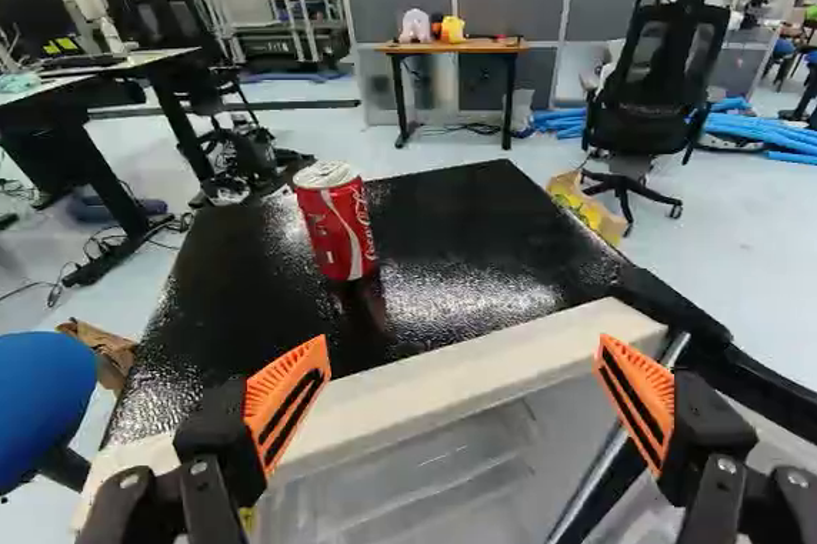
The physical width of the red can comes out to 5.5 cm.
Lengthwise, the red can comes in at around 11.2 cm.
